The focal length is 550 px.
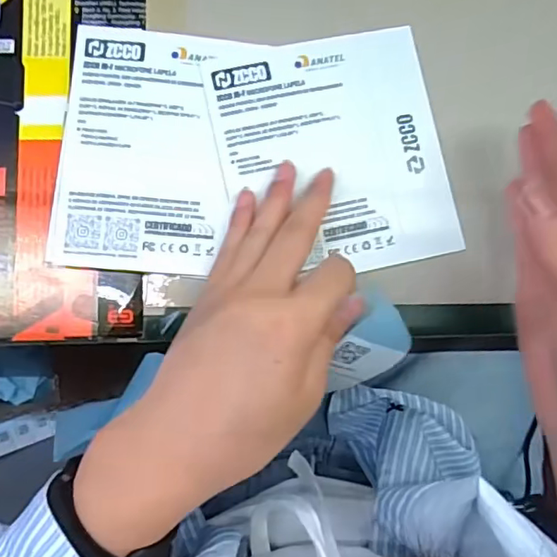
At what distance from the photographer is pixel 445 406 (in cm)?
40.0

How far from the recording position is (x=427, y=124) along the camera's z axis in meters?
0.28

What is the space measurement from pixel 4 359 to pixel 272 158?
1.782ft

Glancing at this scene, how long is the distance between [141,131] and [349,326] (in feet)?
0.46

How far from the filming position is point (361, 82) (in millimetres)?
280

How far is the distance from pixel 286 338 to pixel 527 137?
0.496 ft

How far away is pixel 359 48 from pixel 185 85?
9.1 cm

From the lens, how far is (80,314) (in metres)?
0.27

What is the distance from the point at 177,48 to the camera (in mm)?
276

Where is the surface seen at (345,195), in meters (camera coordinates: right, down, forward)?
(0.034, -0.041, 0.274)

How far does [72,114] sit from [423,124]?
0.17 meters

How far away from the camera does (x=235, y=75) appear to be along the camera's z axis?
0.27 m

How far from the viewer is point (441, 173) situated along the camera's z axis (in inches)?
11.01

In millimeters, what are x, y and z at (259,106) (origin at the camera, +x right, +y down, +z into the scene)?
(-10, -86, 274)

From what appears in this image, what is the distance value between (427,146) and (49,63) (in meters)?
0.20

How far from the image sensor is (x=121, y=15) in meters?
0.28

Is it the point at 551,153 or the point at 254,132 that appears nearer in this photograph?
the point at 551,153

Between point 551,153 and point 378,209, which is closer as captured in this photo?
point 551,153

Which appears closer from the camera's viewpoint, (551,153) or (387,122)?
(551,153)

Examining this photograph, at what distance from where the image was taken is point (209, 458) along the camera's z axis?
0.20 m

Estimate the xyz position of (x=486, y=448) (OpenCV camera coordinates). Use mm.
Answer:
(147, 121, 389)
